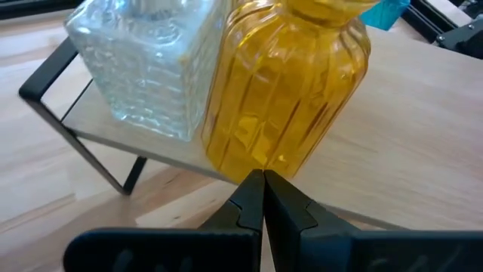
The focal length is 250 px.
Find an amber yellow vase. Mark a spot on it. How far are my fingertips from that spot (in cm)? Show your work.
Where the fingertips would meet: pixel (265, 180), depth ~ 11.0 cm
Amber yellow vase: pixel (294, 54), depth ~ 8.6 cm
Forward = object depth - fingertip depth = 8.6 - 11.0 = -2.4 cm
Right of the fingertips ~ 0.8 cm
Down from the fingertips ~ -4.9 cm
Straight-line distance = sqrt(forward**2 + right**2 + down**2) = sqrt((-2.4)**2 + 0.8**2 + (-4.9)**2) = 5.5 cm
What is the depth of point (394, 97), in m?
0.206
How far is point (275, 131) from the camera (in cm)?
11.0
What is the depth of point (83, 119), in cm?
15.3
